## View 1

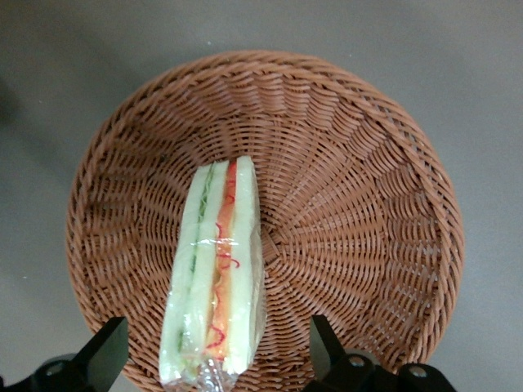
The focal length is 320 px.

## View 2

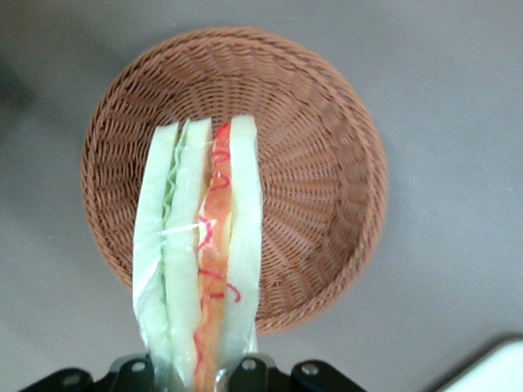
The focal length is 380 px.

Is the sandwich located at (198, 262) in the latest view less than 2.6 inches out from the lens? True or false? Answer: false
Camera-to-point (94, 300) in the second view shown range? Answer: 18.0 inches
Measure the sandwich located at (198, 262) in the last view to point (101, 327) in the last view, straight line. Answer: 15.7 inches
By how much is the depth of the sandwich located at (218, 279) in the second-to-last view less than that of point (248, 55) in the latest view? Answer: 5.8 inches
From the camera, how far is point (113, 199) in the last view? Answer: 15.4 inches
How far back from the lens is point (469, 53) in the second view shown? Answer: 13.7 inches
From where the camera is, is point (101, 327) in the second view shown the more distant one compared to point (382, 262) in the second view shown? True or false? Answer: true
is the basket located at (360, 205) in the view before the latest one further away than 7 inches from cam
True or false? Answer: true
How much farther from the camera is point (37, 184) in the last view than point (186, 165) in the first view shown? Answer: 6.6 inches
